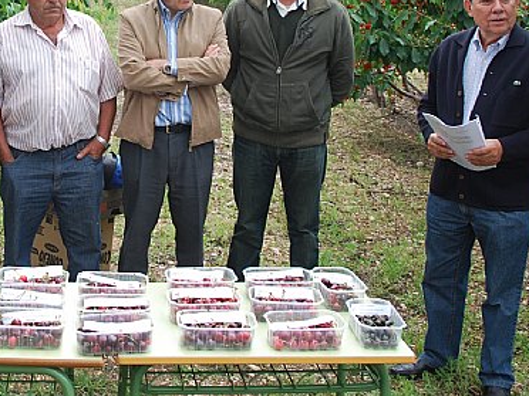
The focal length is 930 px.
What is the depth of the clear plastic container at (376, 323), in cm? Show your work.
Endpoints: (349, 323), (405, 323)
Real size ≈ 18.1 cm
Size in pixels = 405 - 349 = 56 px
Distance = focal length * real size / size in pixels = 930 * 18.1 / 56 = 300.6 cm
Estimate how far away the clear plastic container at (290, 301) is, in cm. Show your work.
Endpoints: (250, 304), (318, 290)
Real size ≈ 23.9 cm
Size in pixels = sqrt((318 - 250)^2 + (304 - 290)^2) = 69 px
Distance = focal length * real size / size in pixels = 930 * 23.9 / 69 = 322.1 cm
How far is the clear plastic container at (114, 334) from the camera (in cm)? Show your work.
Endpoints: (76, 337), (152, 333)
Real size ≈ 23.5 cm
Size in pixels = sqrt((152 - 76)^2 + (337 - 333)^2) = 76 px
Distance = focal length * real size / size in pixels = 930 * 23.5 / 76 = 287.6 cm
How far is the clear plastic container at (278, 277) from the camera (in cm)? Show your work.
Endpoints: (243, 277), (311, 276)
Real size ≈ 24.9 cm
Size in pixels = sqrt((311 - 243)^2 + (277 - 276)^2) = 68 px
Distance = focal length * real size / size in pixels = 930 * 24.9 / 68 = 340.5 cm
